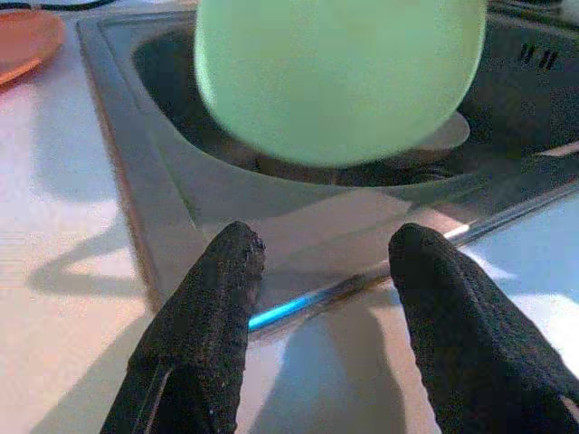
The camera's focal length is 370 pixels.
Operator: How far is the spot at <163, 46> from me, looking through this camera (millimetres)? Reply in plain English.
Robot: The camera is 376 mm from the spot at <163, 46>.
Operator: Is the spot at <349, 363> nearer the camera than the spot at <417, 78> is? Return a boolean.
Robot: True
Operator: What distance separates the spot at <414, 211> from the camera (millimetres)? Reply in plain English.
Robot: Close to 146 mm.
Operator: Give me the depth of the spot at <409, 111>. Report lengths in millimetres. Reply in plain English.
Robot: The spot at <409, 111> sits about 157 mm away.
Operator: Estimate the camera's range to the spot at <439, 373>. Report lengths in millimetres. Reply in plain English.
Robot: I'd say 72 mm.
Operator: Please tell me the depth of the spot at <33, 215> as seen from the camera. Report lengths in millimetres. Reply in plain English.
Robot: The depth is 148 mm.
